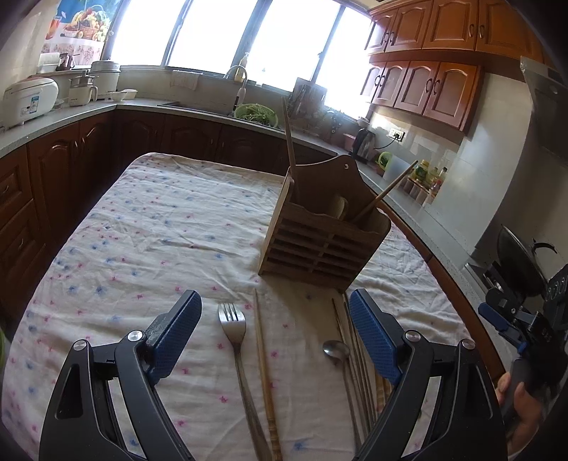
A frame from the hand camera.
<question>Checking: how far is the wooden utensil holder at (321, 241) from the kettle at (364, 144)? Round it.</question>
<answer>Best guess: 132 cm.</answer>
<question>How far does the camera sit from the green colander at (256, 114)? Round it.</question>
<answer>The camera is 133 cm from the green colander at (256, 114).</answer>
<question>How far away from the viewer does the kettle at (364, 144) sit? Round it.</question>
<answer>130 cm or so.</answer>
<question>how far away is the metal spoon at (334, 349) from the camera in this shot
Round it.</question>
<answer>23 cm, roughly.</answer>
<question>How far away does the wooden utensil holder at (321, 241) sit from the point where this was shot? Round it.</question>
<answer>I'd say 27 cm.</answer>
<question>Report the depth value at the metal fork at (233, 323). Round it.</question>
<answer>Roughly 22 cm.</answer>
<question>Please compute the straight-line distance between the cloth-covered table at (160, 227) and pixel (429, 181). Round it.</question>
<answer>I get 141 cm.</answer>
